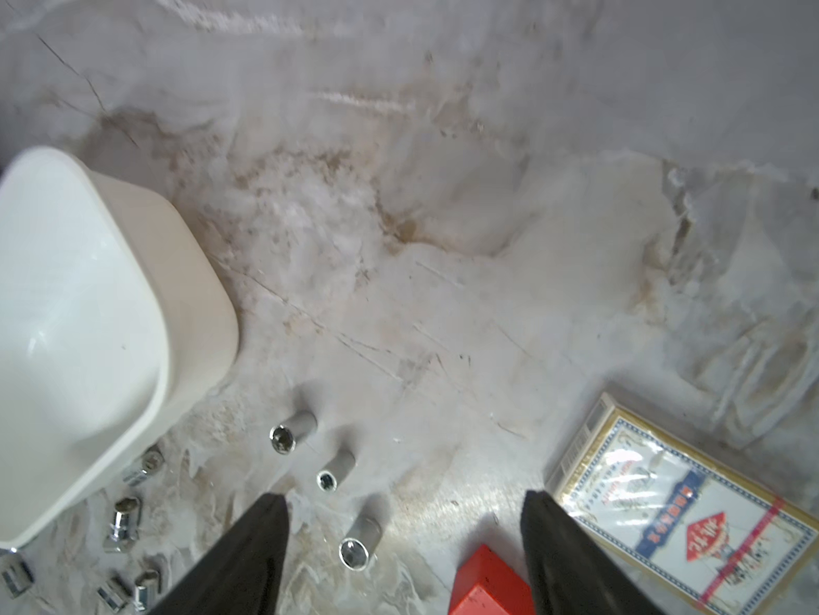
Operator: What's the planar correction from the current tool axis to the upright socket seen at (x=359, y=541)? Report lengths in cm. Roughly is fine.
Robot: left by 3, down by 12
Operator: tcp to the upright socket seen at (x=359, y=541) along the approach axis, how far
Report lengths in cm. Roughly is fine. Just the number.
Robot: 6
